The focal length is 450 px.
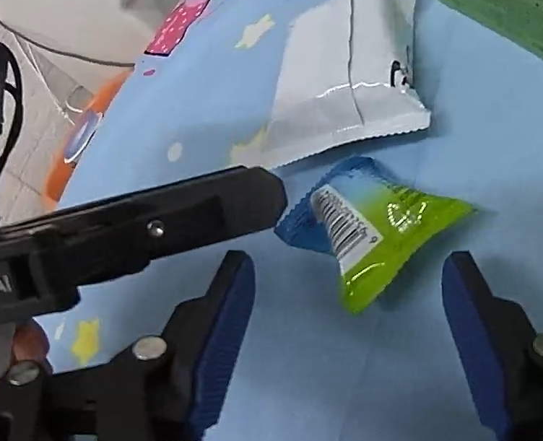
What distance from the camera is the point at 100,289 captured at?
0.292 m

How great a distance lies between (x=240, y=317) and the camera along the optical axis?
0.111 metres

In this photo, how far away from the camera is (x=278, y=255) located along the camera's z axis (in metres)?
0.192

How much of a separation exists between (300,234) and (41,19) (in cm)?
79.5

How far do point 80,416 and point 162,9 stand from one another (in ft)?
2.239

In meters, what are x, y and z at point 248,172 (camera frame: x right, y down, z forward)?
(-0.007, -0.014, 0.130)

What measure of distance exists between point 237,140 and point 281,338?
0.424 ft

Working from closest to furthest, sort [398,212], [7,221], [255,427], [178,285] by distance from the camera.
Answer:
[398,212] < [255,427] < [178,285] < [7,221]

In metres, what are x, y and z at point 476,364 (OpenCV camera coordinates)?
(0.042, 0.032, 0.084)

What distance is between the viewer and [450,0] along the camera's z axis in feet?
0.579

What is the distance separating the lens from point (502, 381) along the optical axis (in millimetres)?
69

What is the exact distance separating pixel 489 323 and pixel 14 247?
104 mm

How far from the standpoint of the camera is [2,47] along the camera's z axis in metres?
0.173

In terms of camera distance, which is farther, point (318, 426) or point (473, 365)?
point (318, 426)

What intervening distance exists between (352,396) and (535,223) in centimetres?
8.2

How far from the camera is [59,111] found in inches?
38.27

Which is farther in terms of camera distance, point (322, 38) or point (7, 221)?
point (7, 221)

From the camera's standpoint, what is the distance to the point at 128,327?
0.249m

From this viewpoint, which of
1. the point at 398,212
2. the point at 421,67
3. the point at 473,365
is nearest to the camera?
the point at 473,365

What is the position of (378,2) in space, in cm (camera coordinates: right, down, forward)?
(4.7, -9.8, 17.9)

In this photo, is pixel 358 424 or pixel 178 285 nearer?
pixel 358 424

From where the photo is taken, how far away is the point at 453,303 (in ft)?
0.346

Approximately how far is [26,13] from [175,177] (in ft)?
2.248
